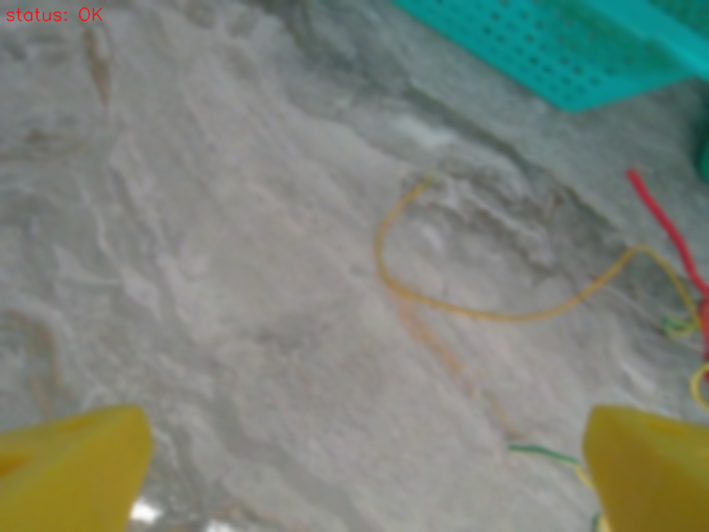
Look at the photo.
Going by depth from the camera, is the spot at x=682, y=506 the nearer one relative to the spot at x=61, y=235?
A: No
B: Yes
B: Yes
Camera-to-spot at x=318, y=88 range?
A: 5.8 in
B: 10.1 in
B: 10.1 in
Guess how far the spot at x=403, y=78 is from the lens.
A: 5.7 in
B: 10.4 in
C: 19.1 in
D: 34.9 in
B: 10.4 in
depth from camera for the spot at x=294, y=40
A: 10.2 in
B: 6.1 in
A: 10.2 in
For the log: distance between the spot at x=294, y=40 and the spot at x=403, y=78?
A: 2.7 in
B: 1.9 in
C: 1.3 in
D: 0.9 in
A: 2.7 in
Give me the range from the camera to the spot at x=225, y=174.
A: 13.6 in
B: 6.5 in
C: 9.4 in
C: 9.4 in
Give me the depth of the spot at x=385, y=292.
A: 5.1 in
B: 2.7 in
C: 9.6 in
C: 9.6 in
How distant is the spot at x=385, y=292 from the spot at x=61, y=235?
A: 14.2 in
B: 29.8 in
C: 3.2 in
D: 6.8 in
D: 6.8 in
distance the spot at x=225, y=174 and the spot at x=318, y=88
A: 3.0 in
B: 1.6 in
A: 3.0 in
